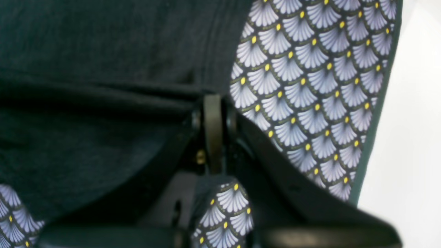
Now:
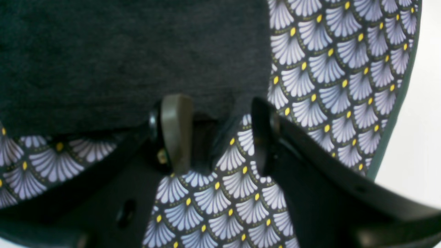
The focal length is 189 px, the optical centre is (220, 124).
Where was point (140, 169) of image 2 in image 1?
on the gripper
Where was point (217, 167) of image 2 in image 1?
[200, 224]
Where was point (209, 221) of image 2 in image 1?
out of view
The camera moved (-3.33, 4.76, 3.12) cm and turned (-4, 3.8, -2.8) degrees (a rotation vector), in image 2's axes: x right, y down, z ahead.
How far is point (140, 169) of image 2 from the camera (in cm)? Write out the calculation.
In image 1: it moves with the camera, so can't triangulate
Depth by eye ≈ 7.4 cm
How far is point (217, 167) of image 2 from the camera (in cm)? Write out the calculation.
In image 1: (200, 224)
Lens distortion: small
With the camera's turn undone = (200, 224) rotated by (4, -3.8, 2.8) degrees = (184, 207)
Disparity in y = 207 − 167 = 40 px
Pixels from centre = 207 − 124 = 83 px
Depth = (focal length × move down − pixels from centre × move ahead) ÷ disparity = (189 × 4.76 − 83 × 3.12) ÷ 40 = (899.64 − 258.96) ÷ 40 = 640.68 ÷ 40 = 16.0 cm
